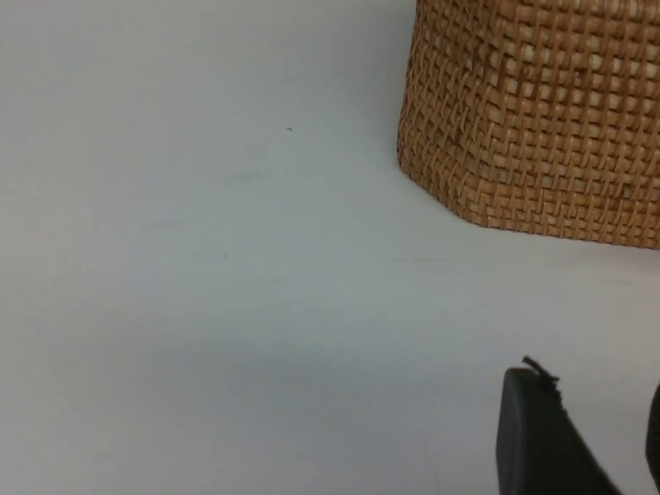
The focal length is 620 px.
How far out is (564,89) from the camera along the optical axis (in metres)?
0.246

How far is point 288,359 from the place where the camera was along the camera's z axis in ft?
0.779

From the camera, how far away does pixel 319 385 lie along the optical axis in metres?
0.230

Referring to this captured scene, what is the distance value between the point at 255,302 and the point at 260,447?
64mm

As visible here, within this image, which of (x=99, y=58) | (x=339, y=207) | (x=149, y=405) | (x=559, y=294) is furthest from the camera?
(x=99, y=58)

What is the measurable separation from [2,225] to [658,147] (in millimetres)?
284

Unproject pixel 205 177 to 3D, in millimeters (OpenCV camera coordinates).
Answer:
(-62, -35, 313)

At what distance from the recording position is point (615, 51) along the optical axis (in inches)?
9.23

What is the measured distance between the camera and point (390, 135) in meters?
0.348

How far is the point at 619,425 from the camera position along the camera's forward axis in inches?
8.82

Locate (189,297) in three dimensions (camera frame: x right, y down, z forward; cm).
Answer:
(-5.7, 2.0, 25.7)

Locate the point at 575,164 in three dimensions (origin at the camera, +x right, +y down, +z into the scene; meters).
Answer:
(0.107, -0.036, 0.266)

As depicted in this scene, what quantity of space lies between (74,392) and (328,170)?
161mm

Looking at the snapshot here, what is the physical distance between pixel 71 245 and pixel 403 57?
0.246 meters

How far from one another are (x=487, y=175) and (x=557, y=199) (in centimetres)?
3.4

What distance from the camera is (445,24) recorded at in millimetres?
265

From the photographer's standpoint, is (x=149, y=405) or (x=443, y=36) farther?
(x=443, y=36)

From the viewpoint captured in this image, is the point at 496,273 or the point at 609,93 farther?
the point at 496,273

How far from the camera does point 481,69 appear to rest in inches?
9.97

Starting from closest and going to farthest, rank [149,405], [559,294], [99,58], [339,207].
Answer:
[149,405]
[559,294]
[339,207]
[99,58]

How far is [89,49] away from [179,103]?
0.083 metres

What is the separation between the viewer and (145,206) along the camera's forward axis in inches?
11.60

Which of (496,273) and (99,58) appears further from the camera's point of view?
(99,58)
